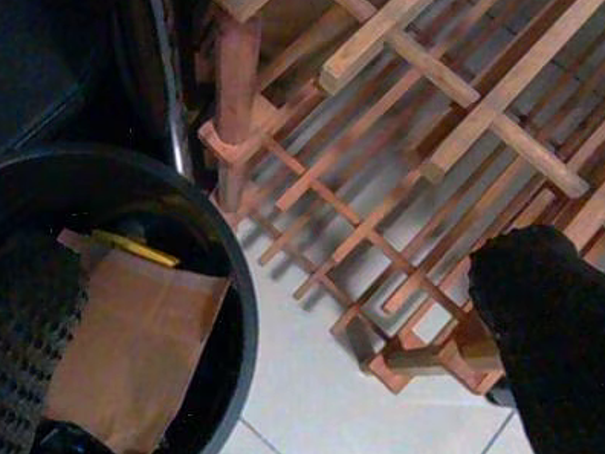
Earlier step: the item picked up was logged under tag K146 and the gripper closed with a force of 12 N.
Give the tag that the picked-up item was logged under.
K146

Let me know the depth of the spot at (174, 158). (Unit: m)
0.442

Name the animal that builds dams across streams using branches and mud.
The beaver

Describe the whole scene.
A slatted rack with several tiers stands on a pale tiled floor. To its left is a dark round container holding a flat brown piece and a thin yellow item, and a black shape reaches in from the lower right.

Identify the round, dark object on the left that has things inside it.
It is a black open-topped bin or bucket.

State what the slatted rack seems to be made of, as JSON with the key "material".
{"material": "wood"}

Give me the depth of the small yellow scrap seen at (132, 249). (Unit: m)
0.485

